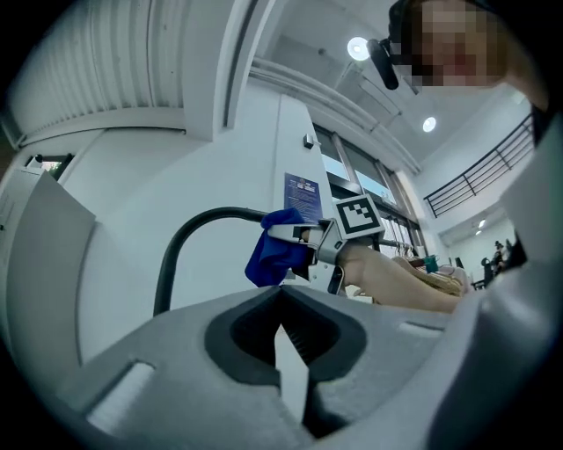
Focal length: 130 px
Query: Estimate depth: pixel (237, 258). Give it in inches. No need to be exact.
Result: 25
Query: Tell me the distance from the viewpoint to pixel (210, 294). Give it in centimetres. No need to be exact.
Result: 52
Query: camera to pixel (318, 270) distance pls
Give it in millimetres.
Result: 178
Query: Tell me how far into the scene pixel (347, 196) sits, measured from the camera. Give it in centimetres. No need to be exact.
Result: 176
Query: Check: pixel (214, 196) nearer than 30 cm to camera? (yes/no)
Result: No
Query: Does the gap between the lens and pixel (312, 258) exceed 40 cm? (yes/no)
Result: No
